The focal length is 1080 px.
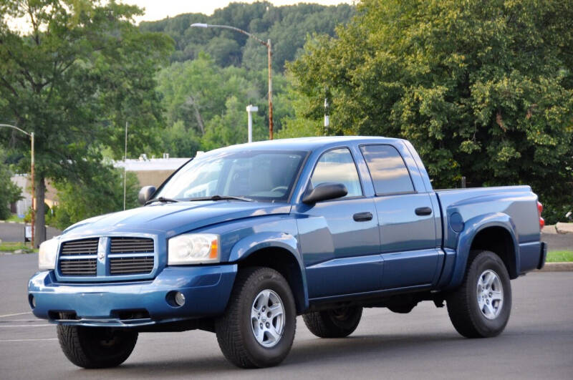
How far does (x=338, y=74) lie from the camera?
53.1 metres

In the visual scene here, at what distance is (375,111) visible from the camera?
5178cm

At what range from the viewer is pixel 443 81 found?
49.6 m

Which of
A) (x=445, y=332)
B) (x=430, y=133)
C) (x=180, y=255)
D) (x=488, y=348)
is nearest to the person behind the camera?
(x=180, y=255)

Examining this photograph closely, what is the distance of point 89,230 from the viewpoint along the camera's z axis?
9.21 m

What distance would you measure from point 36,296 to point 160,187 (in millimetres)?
1931

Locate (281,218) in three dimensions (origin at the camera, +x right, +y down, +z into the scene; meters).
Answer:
(-0.04, 0.25, 9.49)

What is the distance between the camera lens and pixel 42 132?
71.1 metres

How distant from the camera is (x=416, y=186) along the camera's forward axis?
11148 millimetres

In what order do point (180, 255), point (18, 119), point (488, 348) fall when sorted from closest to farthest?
point (180, 255), point (488, 348), point (18, 119)

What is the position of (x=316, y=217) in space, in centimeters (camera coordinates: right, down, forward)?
(27, 25, 980)

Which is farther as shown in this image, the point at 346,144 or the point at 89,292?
the point at 346,144

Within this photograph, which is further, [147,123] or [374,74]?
[147,123]

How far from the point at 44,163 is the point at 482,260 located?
61.7 metres

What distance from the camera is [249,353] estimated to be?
29.3ft

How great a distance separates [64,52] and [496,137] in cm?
3327

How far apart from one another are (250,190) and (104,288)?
186cm

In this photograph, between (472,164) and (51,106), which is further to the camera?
(51,106)

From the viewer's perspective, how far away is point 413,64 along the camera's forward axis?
49125mm

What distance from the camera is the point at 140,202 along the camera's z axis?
10492 millimetres

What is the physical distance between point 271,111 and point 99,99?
30649 millimetres

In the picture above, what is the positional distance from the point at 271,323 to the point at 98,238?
1639 millimetres

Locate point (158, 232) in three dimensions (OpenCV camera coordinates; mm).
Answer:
(-1046, 346, 8836)
